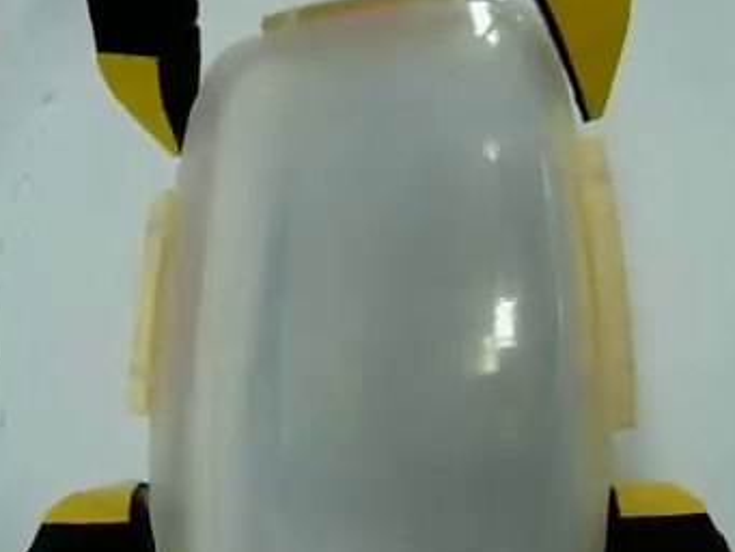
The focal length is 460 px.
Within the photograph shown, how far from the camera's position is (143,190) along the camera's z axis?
8.68 inches

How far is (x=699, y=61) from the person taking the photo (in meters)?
0.155

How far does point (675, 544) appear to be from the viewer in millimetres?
62

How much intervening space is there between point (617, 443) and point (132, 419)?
0.203 m

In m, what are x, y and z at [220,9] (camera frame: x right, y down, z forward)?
(-0.095, -0.170, 0.248)

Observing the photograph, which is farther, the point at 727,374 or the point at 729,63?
the point at 729,63

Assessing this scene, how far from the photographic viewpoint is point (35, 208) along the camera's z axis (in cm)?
25.4

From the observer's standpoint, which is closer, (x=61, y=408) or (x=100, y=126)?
(x=61, y=408)

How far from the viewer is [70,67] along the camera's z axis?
293 mm

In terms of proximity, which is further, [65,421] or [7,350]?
[7,350]

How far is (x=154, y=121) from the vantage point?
0.419 feet

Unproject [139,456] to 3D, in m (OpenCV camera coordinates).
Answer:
(-0.106, 0.083, 0.181)

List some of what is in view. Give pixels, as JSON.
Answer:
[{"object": "clear rounded-rectangular plastic food container", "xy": [373, 337]}]

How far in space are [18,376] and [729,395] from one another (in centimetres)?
36.3

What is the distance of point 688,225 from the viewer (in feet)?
0.468

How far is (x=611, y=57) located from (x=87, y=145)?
0.956 feet

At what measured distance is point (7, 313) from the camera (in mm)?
237

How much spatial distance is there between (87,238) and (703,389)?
303 mm
